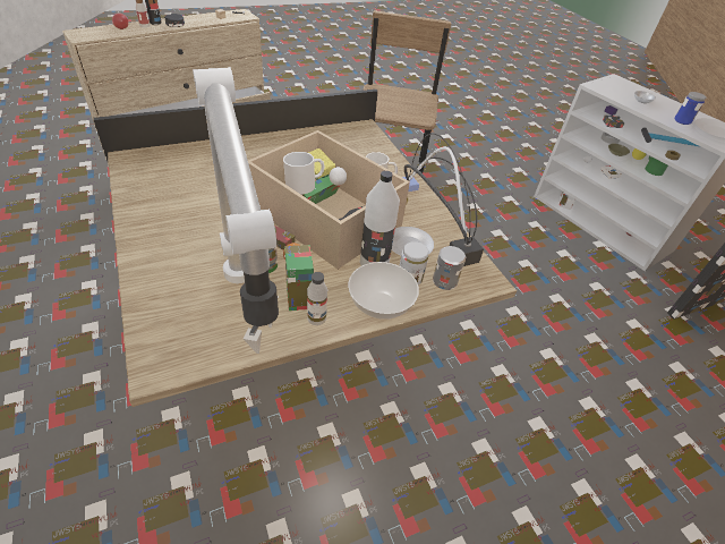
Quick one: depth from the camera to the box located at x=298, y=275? Approximately 1.17 m.
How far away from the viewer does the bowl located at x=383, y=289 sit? Approximately 1.34 m.
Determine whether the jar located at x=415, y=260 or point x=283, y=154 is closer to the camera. The jar located at x=415, y=260.
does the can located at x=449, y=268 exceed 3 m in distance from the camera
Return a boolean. False
